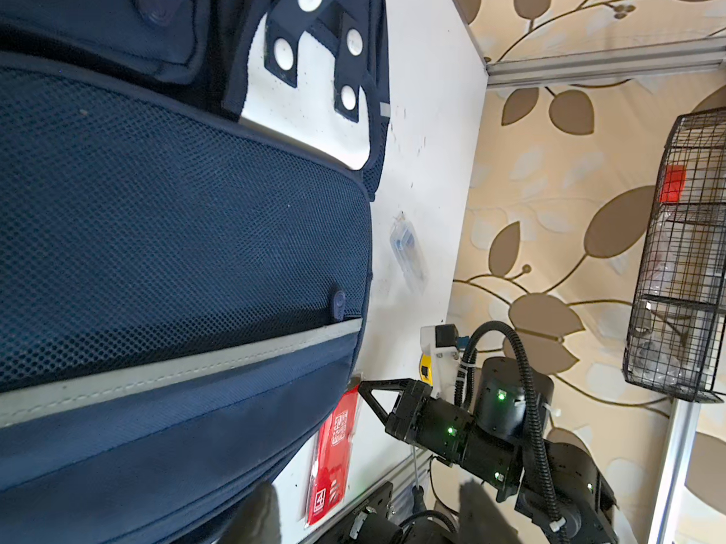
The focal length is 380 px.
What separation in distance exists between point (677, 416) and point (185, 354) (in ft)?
2.40

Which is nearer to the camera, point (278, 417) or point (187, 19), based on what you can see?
point (187, 19)

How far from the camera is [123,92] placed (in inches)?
5.21

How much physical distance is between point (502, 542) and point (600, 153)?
2.563 ft

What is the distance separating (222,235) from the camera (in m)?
0.17

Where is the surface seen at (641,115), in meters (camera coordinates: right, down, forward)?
(0.490, -0.255, 0.655)

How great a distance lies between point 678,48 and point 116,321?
840 millimetres

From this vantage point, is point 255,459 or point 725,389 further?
point 725,389

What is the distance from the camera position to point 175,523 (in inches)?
6.36

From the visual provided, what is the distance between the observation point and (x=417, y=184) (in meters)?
0.56

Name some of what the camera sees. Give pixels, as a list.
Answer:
- small clear packet (408, 247)
- mesh pocket (98, 247)

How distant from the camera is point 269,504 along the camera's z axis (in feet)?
0.27

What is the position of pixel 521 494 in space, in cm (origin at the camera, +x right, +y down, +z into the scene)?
(15.5, 20.3, 35.0)

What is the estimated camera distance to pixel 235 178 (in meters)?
0.17

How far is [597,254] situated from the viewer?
675 millimetres

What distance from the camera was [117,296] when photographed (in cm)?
13.7

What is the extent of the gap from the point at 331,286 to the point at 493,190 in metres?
0.64

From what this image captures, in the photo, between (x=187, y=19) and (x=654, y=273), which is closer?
(x=187, y=19)
